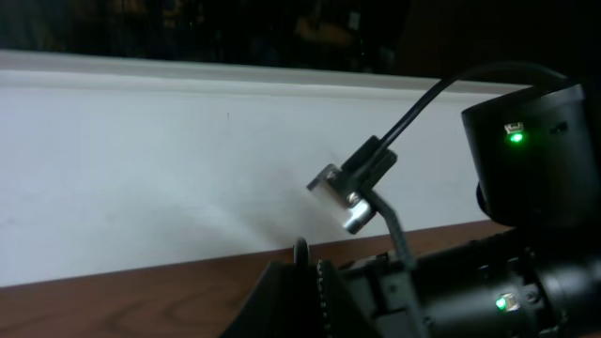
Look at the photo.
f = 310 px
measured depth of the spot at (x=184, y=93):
16.4 in.
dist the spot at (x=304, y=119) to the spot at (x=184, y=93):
7.3 in.
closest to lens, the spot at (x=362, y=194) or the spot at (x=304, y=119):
The spot at (x=362, y=194).
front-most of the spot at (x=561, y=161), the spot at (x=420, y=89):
The spot at (x=561, y=161).
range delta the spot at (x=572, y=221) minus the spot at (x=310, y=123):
-14.3 in.
